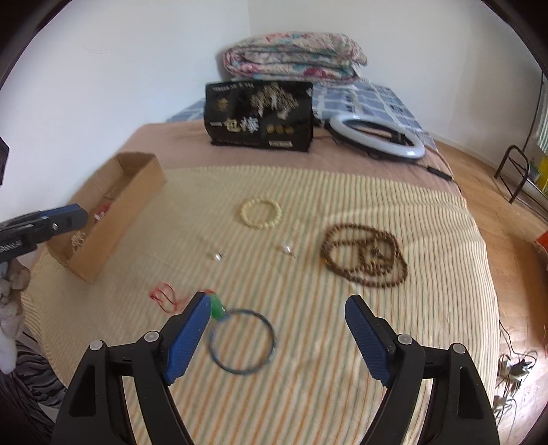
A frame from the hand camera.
### What depth does the camera see the striped cloth @ x=308, y=393 at, in mm? Reply in plain English.
Roughly 162 mm.

### For this image, determine the depth of the surface at x=208, y=69. I need it in mm. Reply in plain English.
Depth: 806 mm.

### Which is the more faraway one, the surface at x=380, y=208 or the surface at x=241, y=133? Reply in plain English.
The surface at x=241, y=133.

### Compare the depth of the surface at x=368, y=141 and the surface at x=158, y=86; which is closer to the camera? Reply in plain English.
Closer: the surface at x=368, y=141

### Can you measure the surface at x=158, y=86 to the striped cloth @ x=308, y=393, in mm? Reply in plain English.
It's about 996 mm.

### how far the surface at x=425, y=161 from the surface at x=241, y=133
I need it in mm. Reply in plain English.
About 437 mm, straight-line.

### If you stretched a string from the surface at x=373, y=182 straight to the surface at x=368, y=141, how long would it be, in mm? Reply in plain English.
Close to 111 mm.

